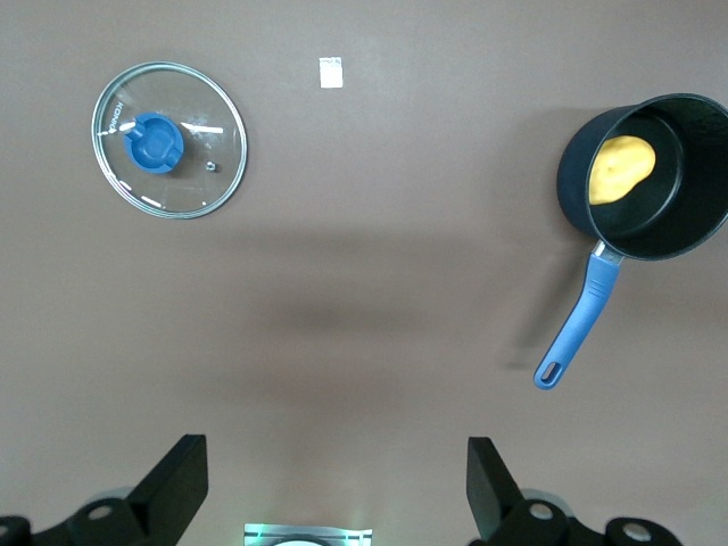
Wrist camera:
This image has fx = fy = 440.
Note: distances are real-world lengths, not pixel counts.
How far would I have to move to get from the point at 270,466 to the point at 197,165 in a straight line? 430 millimetres
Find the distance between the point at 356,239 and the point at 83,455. 501 millimetres
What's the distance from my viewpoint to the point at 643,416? 635 millimetres
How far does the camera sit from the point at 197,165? 511 millimetres
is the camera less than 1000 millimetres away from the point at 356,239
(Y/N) Y
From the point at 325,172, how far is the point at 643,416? 568 millimetres
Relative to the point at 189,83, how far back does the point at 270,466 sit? 156 millimetres
